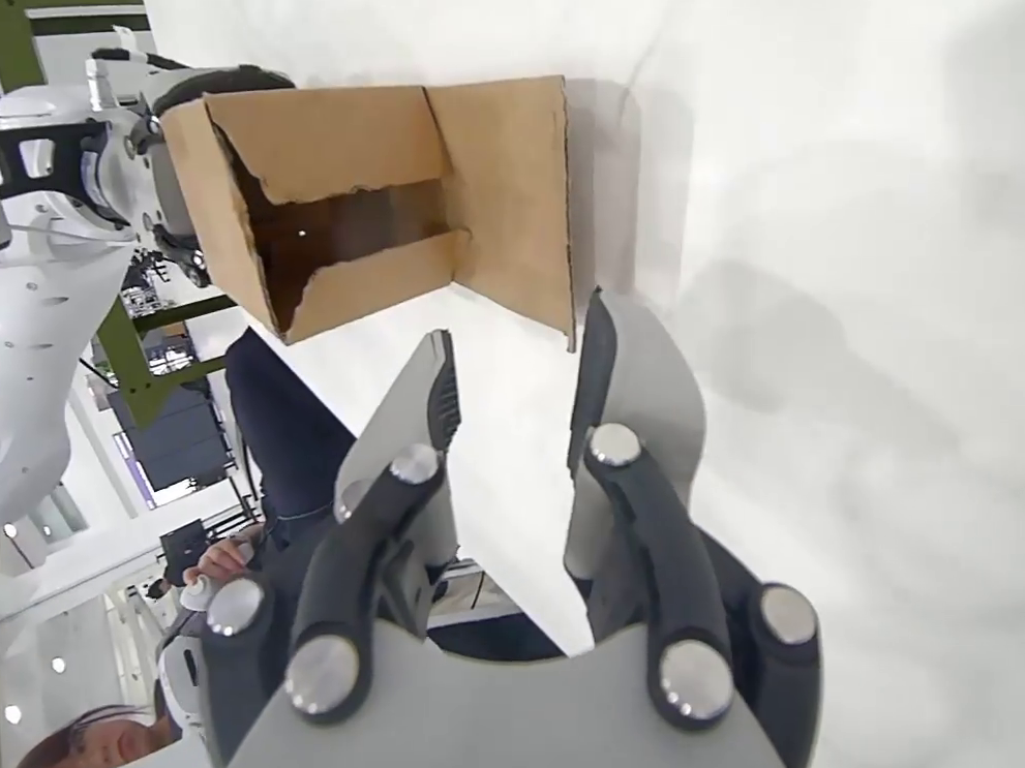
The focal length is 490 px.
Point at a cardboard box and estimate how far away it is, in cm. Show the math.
Position in the image: (335, 190)
Edge pixels: (362, 88), (372, 311)
Apparent size = √((372 − 362)² + (311 − 88)²) = 223 px
Physical size ≈ 7.8 cm
Depth = focal length × physical size / apparent size = 490 × 7.8 / 223 = 17.1 cm
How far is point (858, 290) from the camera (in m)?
0.103
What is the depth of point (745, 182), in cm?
11.4
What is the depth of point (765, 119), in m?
0.105
